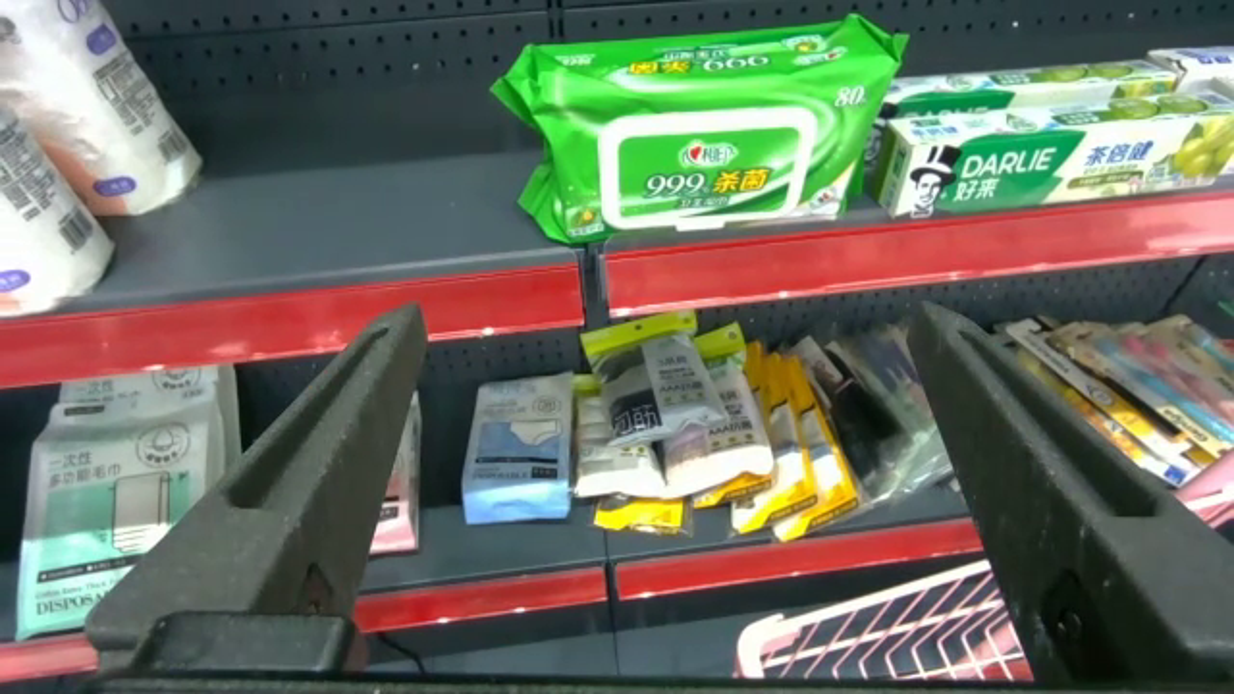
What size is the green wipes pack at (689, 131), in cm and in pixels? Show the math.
Actual size: about 18.8 cm
Opposite edges: (546, 145), (874, 114)
Apparent size = sqrt((874 - 546)^2 + (145 - 114)^2) = 329 px
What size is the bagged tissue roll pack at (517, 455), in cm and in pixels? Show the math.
Actual size: about 17.8 cm
Opposite edges: (517, 380), (517, 519)
Apparent size = 519 - 380 = 139 px
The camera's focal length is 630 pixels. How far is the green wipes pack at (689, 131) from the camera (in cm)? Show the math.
Distance = focal length * actual size / apparent size = 630 * 18.8 / 329 = 36.0 cm
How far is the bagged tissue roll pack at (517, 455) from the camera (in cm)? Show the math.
Distance = focal length * actual size / apparent size = 630 * 17.8 / 139 = 80.7 cm
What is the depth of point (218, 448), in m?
0.711
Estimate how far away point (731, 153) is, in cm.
35.4
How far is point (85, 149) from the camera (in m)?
0.400
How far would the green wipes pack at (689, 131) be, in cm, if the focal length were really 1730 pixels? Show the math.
Distance = focal length * actual size / apparent size = 1730 * 18.8 / 329 = 98.9 cm
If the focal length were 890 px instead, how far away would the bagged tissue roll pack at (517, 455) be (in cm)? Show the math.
Distance = focal length * actual size / apparent size = 890 * 17.8 / 139 = 114.0 cm
